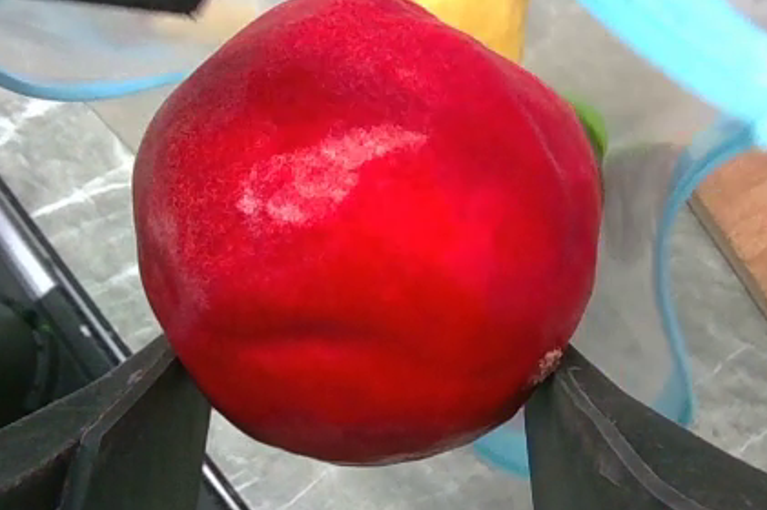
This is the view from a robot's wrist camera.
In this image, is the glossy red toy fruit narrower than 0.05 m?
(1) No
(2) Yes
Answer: 1
